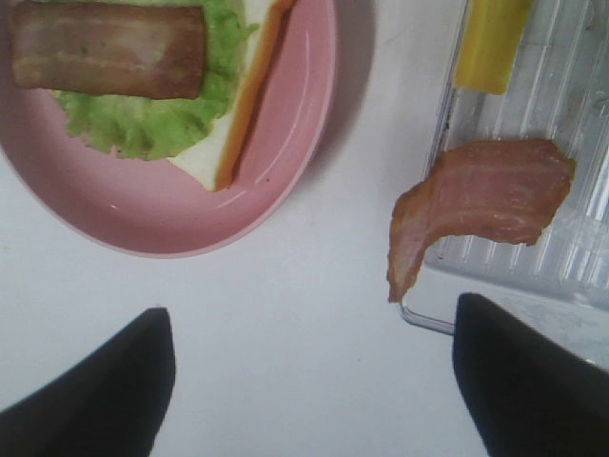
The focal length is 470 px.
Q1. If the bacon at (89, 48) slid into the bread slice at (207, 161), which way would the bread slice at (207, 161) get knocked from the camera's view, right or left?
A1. Right

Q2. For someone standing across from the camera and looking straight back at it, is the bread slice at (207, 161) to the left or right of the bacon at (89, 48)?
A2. Left

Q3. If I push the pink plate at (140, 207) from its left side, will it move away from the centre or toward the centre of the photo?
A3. Toward the centre

